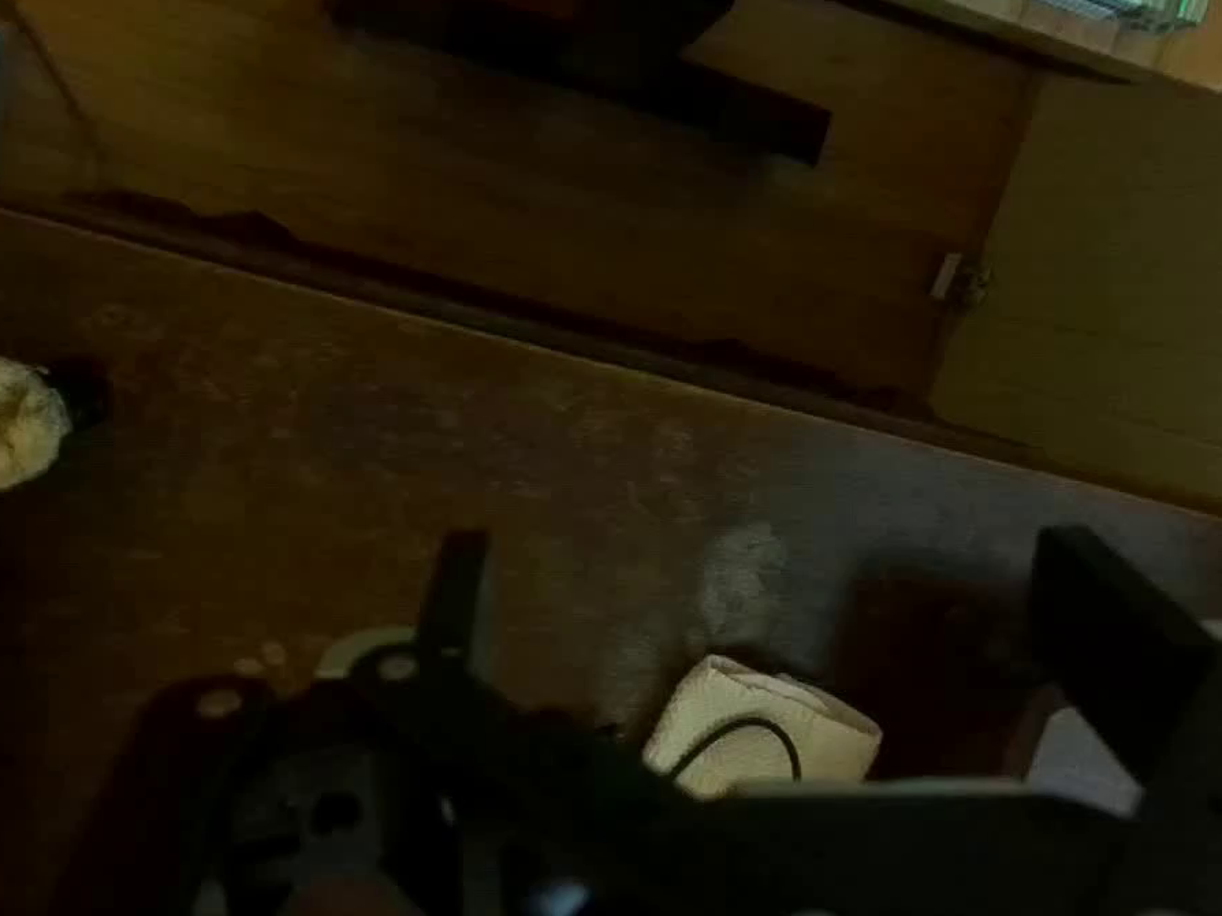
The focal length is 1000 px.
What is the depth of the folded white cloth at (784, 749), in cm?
59.5
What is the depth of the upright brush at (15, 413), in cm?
42.3
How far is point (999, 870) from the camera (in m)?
0.086
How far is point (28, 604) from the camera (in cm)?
53.7
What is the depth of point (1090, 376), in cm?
121.6
